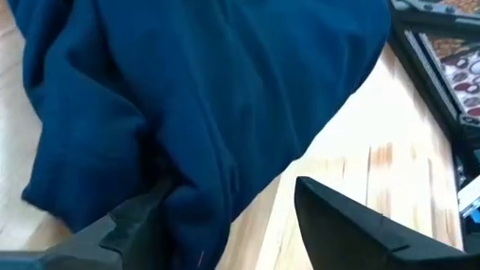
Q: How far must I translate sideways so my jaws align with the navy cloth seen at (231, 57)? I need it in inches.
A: 0.1 left
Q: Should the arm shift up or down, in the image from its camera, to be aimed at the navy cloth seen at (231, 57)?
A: up
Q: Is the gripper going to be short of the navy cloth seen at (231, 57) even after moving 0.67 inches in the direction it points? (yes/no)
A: yes
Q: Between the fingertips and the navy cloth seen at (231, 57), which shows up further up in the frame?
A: the navy cloth seen at (231, 57)
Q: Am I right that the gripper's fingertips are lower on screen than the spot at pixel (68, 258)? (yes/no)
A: no
